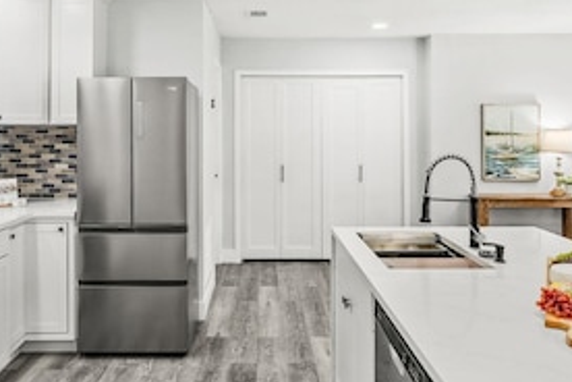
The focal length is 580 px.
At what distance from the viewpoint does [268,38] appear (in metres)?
6.12

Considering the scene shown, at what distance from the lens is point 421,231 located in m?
3.00

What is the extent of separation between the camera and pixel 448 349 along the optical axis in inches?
58.8

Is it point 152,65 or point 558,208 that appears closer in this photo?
point 152,65

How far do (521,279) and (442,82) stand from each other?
416 cm

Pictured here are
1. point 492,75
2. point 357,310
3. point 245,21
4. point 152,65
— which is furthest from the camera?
point 492,75

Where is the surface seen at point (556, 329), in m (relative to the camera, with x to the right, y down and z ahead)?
(0.72, 0.36, 1.66)

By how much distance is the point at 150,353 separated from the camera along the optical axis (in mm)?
3835

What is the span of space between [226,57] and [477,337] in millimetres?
5027

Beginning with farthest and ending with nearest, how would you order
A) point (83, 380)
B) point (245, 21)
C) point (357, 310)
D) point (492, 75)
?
1. point (492, 75)
2. point (245, 21)
3. point (83, 380)
4. point (357, 310)

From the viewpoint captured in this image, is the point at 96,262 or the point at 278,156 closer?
the point at 96,262

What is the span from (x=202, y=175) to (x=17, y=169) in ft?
4.51

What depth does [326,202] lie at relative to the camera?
20.9ft

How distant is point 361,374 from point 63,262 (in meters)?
2.20

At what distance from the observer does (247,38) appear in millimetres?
6121

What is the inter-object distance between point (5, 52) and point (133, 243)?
1519 mm

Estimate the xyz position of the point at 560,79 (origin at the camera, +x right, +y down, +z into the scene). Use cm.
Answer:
(282, -117, 612)

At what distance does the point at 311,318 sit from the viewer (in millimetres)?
4592

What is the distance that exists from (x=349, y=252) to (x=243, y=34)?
3813 millimetres

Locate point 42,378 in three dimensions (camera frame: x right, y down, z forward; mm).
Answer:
(-1427, 1075, 3455)

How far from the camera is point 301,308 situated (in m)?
4.85

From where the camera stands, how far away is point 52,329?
377 centimetres

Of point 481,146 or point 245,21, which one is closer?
point 245,21
